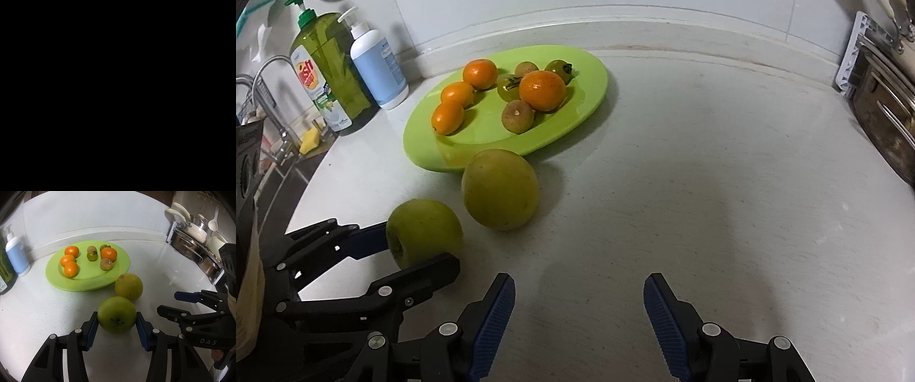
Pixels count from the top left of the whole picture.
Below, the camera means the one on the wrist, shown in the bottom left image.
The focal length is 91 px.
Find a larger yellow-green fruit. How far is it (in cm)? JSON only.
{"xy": [128, 286], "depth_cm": 13.5}
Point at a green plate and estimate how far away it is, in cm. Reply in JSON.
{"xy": [88, 283], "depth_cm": 16.4}
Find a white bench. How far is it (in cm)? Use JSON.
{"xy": [44, 308], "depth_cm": 13.2}
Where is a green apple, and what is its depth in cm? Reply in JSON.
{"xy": [116, 315], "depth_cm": 9.6}
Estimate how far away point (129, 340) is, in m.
0.123
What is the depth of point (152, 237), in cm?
40.7
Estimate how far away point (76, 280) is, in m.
0.174
